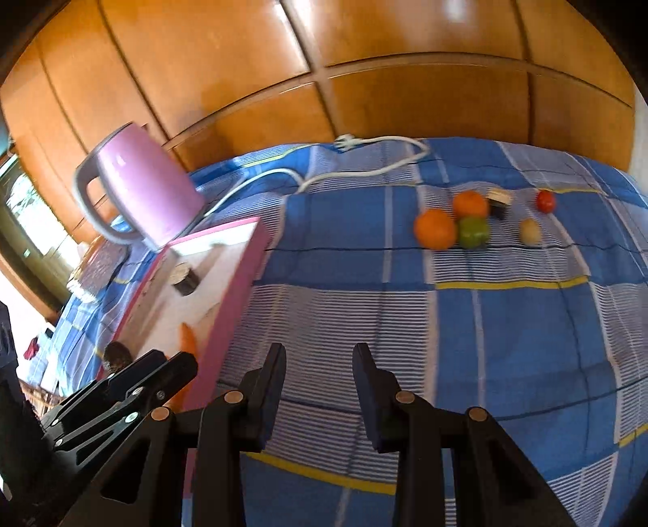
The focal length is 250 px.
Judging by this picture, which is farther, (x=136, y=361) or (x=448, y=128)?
(x=448, y=128)

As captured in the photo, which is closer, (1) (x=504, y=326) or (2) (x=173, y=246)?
(1) (x=504, y=326)

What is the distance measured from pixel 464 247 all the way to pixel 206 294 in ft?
0.893

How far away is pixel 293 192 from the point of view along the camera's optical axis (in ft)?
1.118

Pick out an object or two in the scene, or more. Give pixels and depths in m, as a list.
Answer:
- checked cloth [506,324]: 0.146 m

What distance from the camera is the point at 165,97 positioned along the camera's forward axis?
0.350 meters

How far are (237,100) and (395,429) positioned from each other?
52.6cm

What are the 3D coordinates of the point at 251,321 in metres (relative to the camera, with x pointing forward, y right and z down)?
(0.223, -0.062, 0.036)

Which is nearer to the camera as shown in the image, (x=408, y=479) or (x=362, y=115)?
(x=408, y=479)

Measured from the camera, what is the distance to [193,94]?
13.85 inches

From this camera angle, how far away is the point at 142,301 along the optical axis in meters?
0.287

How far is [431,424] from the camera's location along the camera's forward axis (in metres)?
0.061

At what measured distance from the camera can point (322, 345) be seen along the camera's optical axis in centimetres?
18.7

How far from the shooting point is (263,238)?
27.9 cm

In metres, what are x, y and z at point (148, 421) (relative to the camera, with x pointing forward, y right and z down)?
(0.056, -0.054, 0.044)

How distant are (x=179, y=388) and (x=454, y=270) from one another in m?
0.224

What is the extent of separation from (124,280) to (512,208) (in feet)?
2.213

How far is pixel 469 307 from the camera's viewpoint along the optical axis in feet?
0.547
